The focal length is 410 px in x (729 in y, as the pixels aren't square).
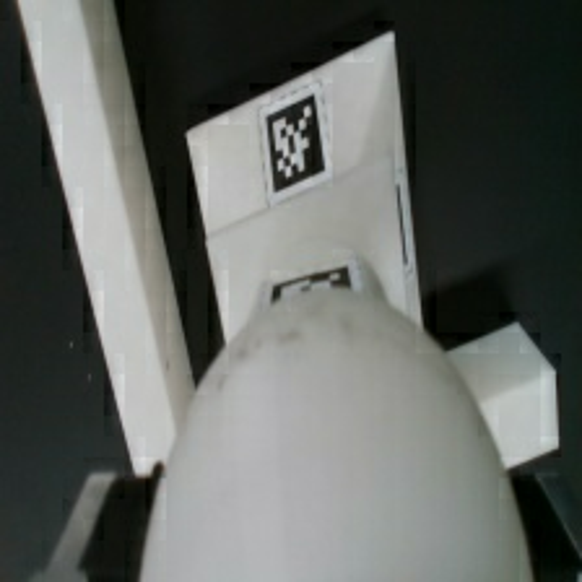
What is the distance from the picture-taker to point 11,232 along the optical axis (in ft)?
0.60

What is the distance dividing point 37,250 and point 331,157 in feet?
0.44

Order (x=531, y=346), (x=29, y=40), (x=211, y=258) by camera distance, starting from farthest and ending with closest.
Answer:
(x=531, y=346)
(x=29, y=40)
(x=211, y=258)

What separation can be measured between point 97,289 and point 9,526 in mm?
115

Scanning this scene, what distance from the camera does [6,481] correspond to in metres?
0.21

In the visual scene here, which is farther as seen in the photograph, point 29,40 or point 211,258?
point 29,40

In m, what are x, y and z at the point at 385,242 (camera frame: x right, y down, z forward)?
(0.026, -0.007, 0.119)

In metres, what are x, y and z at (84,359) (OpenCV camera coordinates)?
(-0.100, 0.020, 0.195)

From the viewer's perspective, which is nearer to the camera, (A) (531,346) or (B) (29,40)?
(B) (29,40)

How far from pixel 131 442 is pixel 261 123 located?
90 mm

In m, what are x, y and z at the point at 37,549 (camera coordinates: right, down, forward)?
(-0.134, 0.077, 0.213)

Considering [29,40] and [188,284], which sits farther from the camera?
[188,284]

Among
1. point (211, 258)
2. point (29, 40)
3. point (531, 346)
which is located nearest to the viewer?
point (211, 258)

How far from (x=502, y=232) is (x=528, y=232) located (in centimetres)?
1.2

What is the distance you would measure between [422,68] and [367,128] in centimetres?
3.3

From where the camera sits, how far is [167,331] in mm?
174

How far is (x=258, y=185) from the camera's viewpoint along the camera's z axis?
0.541ft

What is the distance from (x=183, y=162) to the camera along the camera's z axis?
0.585ft

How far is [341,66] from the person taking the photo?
0.16 m

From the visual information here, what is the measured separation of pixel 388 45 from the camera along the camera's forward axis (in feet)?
0.52

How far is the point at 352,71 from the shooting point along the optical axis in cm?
15.9

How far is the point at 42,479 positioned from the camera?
0.676 feet

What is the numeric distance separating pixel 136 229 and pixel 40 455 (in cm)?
10.0
